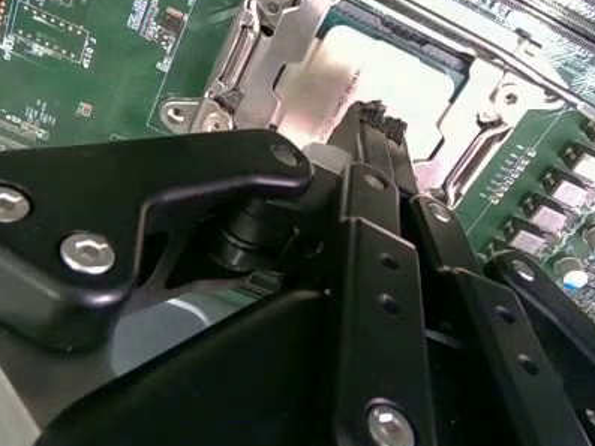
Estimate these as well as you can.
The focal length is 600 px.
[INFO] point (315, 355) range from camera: 8 centimetres
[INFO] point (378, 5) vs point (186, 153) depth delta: 5 centimetres
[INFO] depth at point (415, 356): 8 centimetres
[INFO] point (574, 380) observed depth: 10 centimetres
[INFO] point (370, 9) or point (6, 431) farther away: point (370, 9)
